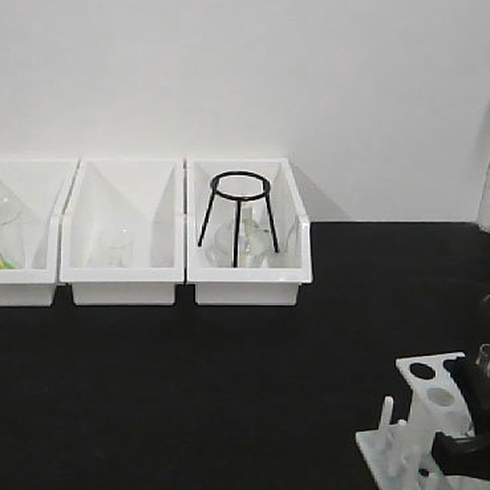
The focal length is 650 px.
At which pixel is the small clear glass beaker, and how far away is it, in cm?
(116, 241), 97.0 cm
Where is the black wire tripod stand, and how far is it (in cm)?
(263, 195), 98.8 cm
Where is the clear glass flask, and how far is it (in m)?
(255, 250), 0.920 m
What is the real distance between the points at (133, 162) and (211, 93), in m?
0.16
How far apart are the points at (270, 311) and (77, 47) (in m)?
0.45
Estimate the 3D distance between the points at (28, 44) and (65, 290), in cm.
34.6
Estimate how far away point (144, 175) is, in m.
0.99
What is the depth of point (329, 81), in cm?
93.9
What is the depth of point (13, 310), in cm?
84.0
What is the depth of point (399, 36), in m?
0.92
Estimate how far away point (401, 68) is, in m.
0.94
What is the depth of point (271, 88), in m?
0.94
